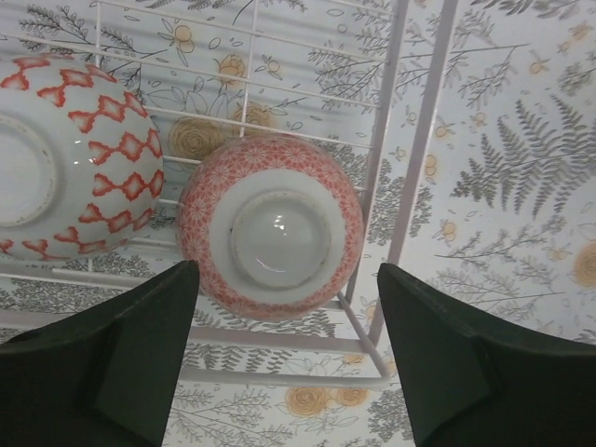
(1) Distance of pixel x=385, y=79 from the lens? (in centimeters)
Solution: 26.4
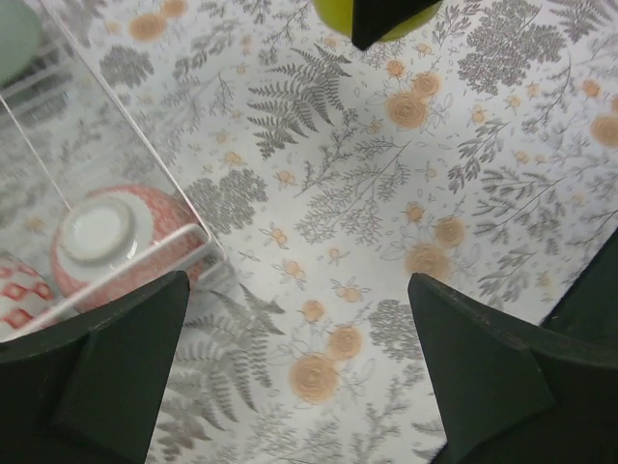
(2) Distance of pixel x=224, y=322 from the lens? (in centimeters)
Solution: 33.9
